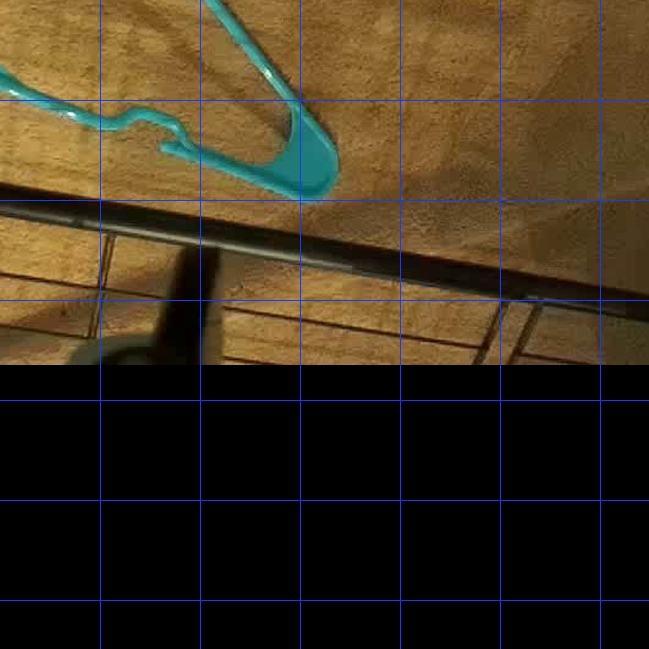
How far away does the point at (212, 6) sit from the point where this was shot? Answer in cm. 47.7 centimetres
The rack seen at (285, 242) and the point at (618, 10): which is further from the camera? the point at (618, 10)
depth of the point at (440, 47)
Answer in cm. 50.6 centimetres
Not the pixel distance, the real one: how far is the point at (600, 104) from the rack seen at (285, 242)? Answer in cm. 24.3 centimetres
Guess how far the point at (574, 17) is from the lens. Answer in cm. 50.5 centimetres
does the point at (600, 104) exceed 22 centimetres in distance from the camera yes
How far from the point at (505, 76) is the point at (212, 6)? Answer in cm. 17.2 centimetres
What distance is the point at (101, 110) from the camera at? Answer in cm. 50.3 centimetres
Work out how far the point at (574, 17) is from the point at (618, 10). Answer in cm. 2.5 centimetres
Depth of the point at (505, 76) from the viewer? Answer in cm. 51.9 centimetres
